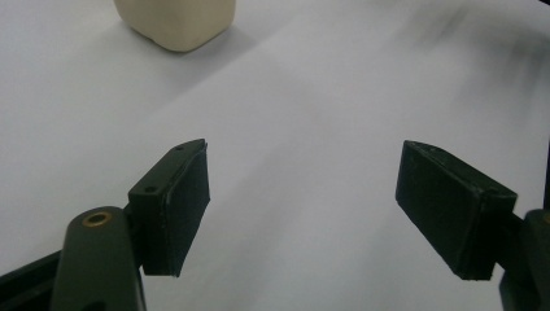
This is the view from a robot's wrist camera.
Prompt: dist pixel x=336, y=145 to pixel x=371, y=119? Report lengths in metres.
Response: approx. 0.047 m

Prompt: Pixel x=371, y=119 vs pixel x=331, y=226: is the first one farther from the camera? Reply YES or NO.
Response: YES

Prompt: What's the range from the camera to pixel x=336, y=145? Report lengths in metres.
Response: approx. 0.216 m

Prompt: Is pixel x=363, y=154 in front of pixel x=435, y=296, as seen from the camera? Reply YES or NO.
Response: NO

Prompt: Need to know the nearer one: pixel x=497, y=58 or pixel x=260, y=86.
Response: pixel x=260, y=86

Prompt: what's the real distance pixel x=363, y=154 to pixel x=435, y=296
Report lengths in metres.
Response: approx. 0.101 m

